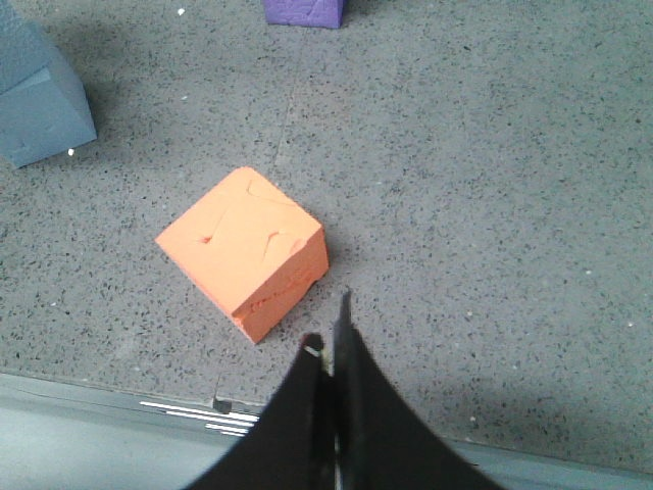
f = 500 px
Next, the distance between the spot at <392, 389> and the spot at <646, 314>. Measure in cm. About 25.5 centimetres
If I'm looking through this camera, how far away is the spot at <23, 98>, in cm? About 31.3 centimetres
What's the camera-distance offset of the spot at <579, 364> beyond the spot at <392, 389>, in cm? About 18.4 centimetres
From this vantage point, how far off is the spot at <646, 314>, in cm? About 28.0 centimetres
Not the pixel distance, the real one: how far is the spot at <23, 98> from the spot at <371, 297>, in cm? About 24.6 centimetres
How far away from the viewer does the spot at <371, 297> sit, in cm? About 29.5 centimetres
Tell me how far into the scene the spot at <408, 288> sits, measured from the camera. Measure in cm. About 29.6 centimetres
